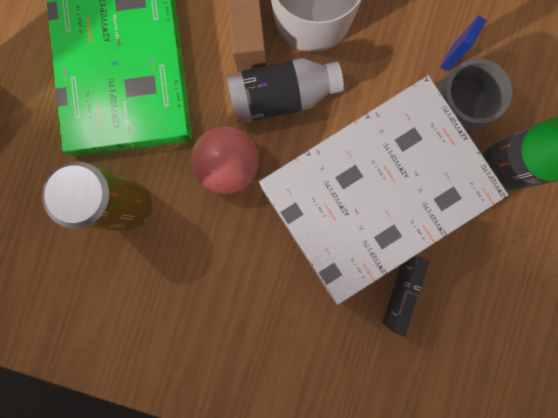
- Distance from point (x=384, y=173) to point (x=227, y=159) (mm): 143
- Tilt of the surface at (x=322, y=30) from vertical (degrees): 2
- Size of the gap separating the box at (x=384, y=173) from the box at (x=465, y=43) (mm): 49
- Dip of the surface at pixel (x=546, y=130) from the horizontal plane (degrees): 64
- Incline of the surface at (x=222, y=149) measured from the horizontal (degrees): 9
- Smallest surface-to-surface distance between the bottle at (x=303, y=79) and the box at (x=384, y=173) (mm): 39
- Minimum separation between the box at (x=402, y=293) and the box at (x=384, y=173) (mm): 7
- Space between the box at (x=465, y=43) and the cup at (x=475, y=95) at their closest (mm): 8
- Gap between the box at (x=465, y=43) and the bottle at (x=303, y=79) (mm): 112
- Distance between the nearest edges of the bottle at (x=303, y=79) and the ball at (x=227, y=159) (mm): 8
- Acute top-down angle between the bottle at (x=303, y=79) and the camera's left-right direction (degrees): 12
